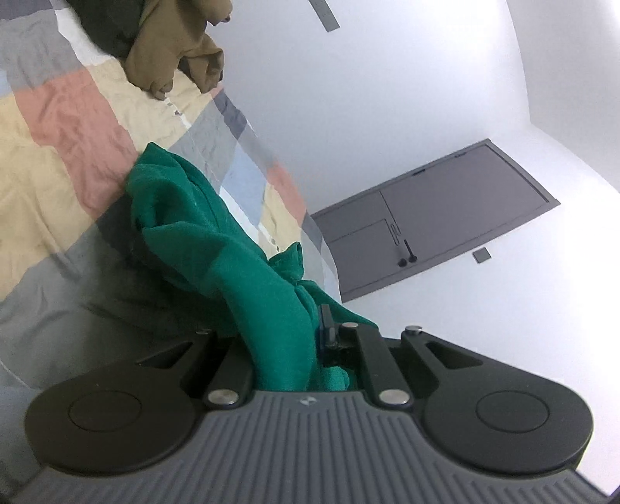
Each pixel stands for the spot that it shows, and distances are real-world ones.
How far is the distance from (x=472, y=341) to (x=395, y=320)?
458 millimetres

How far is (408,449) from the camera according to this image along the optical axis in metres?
0.043

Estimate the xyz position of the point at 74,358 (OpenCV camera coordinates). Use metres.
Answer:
(-0.254, 0.118, 0.216)

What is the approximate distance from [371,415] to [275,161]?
106.2 centimetres

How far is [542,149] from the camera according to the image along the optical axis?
1757mm

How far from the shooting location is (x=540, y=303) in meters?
1.157

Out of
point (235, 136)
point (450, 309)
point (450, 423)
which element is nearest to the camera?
point (450, 423)

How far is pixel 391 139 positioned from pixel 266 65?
1.098 metres

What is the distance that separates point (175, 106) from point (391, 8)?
172.2cm

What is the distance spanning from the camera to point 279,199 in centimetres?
100.5

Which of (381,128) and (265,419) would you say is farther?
(381,128)

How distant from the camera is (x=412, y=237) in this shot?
187.6 centimetres

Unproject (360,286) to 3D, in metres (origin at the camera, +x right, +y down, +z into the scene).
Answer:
(0.302, 0.243, 1.826)

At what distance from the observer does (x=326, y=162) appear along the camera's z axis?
2.203 m

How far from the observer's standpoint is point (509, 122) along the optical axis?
2.008 meters

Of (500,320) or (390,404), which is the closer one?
(390,404)

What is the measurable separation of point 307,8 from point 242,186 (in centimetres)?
148.3

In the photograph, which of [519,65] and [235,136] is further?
[519,65]

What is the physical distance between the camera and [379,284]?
1765 mm

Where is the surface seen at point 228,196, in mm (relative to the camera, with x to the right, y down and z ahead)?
(-210, -127, 700)

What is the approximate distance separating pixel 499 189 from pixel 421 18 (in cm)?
134.1

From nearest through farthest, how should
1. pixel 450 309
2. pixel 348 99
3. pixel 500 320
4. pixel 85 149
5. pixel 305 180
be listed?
1. pixel 85 149
2. pixel 500 320
3. pixel 450 309
4. pixel 348 99
5. pixel 305 180

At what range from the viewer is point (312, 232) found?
1.218 m
